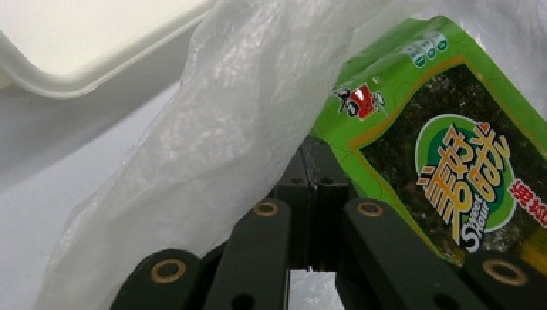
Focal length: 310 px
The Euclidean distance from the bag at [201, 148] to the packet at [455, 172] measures 10.3 centimeters.
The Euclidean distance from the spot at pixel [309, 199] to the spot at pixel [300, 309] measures 4.0 centimeters.
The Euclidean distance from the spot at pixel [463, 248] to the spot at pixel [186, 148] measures 10.8 centimeters.
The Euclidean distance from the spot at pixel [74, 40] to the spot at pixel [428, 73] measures 15.4 centimeters.
